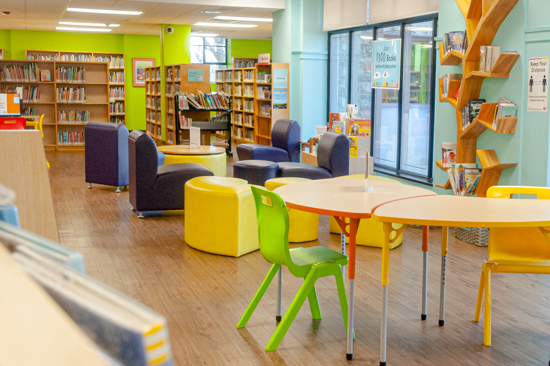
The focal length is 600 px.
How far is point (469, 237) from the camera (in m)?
5.46
